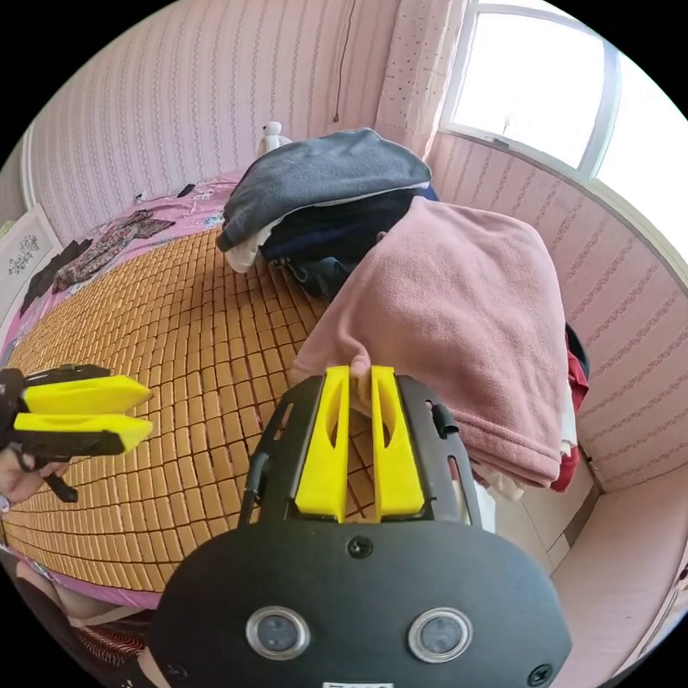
depth to the spot at (181, 383): 27 cm.
the spot at (180, 280)-the spot at (233, 332) closer to camera: The spot at (233, 332).
estimated depth of the spot at (514, 287): 17 cm.
the spot at (424, 257) distance from lens: 18 cm.
the spot at (522, 272) distance to camera: 17 cm.
the spot at (433, 280) distance from viewpoint: 17 cm.
